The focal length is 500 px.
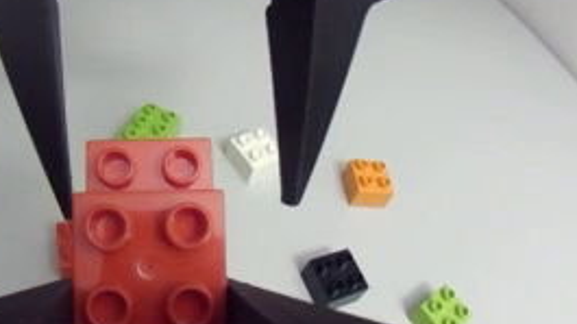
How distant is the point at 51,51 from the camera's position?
123 millimetres

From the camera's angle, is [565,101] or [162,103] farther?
[565,101]

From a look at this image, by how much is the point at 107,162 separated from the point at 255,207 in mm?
240

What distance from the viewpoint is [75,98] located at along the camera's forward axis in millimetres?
371

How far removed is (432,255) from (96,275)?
31.7 cm

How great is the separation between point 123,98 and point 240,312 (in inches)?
12.93

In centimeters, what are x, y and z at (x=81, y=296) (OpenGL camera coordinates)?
(-4.2, -2.8, -9.3)

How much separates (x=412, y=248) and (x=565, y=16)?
597 mm

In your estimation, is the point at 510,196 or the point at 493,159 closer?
the point at 510,196

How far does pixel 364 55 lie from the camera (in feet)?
1.748

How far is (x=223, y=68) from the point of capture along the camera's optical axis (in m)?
0.447

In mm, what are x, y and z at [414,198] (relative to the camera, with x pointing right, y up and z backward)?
(106, -30, -404)

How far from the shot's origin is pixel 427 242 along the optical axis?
0.376 metres

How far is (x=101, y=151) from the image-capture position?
0.365 feet

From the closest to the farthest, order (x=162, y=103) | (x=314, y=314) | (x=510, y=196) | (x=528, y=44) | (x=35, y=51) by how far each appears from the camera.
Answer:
(x=314, y=314)
(x=35, y=51)
(x=162, y=103)
(x=510, y=196)
(x=528, y=44)

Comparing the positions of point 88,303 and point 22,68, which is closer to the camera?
point 88,303

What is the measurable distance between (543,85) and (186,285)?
677 millimetres

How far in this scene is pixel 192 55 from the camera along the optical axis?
1.475 ft

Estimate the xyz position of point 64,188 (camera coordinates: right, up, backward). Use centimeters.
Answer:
(-6.8, -0.8, -14.0)

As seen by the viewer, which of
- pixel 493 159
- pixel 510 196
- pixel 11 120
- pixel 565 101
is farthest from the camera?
pixel 565 101

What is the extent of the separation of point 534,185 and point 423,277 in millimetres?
206

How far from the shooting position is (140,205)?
0.101m

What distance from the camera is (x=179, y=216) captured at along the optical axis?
102mm
